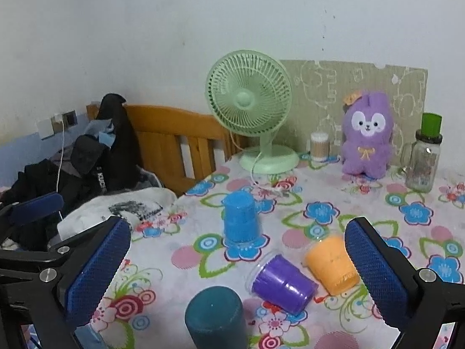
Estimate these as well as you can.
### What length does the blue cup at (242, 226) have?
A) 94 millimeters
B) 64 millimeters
A

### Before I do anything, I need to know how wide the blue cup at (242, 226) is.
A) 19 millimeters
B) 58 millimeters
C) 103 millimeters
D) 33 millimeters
B

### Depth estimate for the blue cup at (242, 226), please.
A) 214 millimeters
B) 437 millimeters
B

